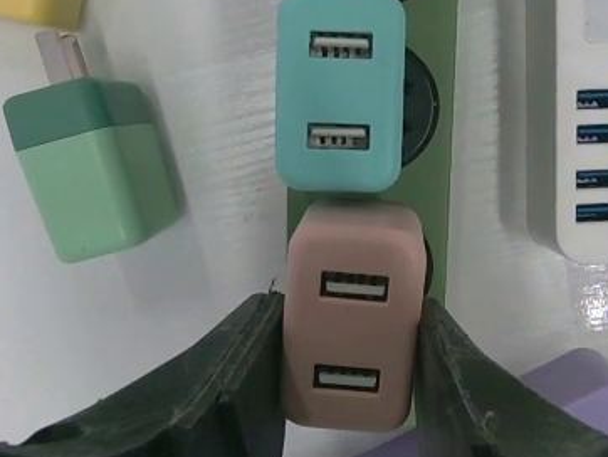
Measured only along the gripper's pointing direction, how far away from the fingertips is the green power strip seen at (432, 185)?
around 4.4 centimeters
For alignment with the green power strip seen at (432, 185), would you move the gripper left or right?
right
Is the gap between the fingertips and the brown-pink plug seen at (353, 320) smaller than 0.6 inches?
nope
